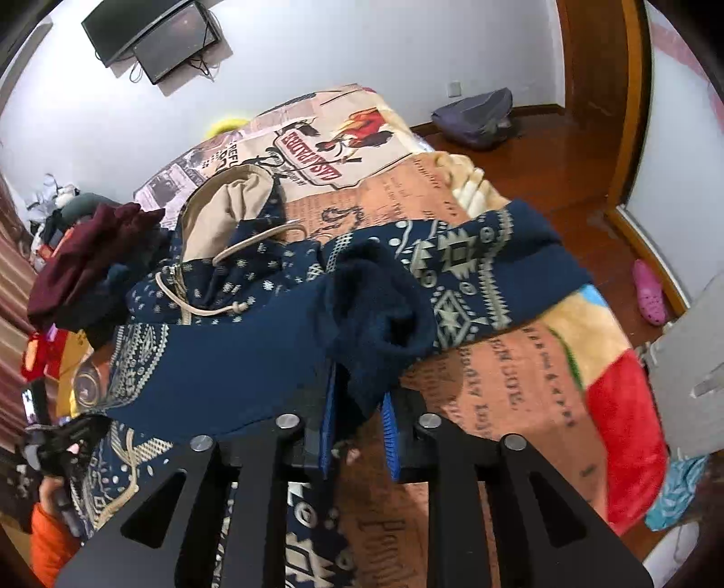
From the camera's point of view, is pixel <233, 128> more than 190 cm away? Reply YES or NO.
NO
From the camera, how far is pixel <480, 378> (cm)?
12.6
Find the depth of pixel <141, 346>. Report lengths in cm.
27.3
